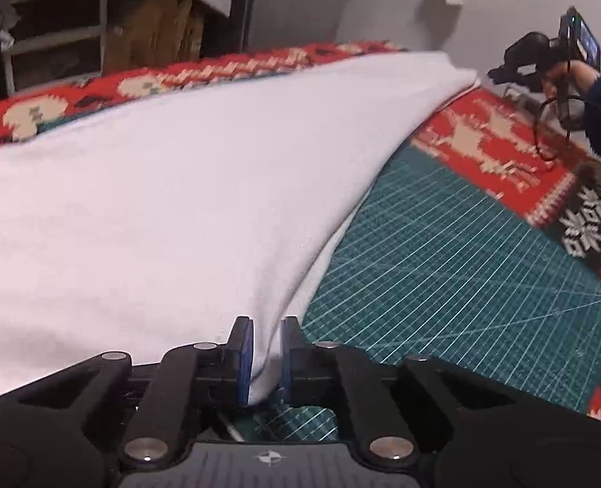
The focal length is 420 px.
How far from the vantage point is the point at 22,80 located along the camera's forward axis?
1294mm

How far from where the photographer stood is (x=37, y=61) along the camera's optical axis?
1.292 meters

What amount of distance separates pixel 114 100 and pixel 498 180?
1.291 feet

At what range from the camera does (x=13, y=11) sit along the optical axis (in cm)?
104.2

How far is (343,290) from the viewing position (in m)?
0.236

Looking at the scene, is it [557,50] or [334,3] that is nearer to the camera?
[557,50]

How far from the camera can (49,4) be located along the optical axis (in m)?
1.175

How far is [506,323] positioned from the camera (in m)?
0.238

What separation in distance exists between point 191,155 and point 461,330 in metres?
0.214

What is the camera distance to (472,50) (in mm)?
1404

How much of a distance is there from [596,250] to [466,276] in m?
0.187

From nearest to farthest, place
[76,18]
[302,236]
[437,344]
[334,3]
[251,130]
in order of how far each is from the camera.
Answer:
[437,344]
[302,236]
[251,130]
[76,18]
[334,3]

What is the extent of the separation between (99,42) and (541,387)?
1.810 meters

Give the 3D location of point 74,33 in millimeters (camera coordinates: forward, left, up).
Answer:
(1323, 892, 843)

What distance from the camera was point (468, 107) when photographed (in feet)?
1.711

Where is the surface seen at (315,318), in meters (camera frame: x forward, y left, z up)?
(0.216, -0.008, -0.039)

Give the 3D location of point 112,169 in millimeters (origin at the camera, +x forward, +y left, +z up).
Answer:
(256, 126, 50)

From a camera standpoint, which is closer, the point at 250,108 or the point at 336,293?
the point at 336,293

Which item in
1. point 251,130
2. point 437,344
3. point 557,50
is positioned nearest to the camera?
point 437,344

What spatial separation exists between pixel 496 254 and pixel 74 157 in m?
0.315

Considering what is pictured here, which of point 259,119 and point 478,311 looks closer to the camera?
point 478,311

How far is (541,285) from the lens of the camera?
0.272m

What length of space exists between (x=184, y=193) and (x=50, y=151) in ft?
0.358
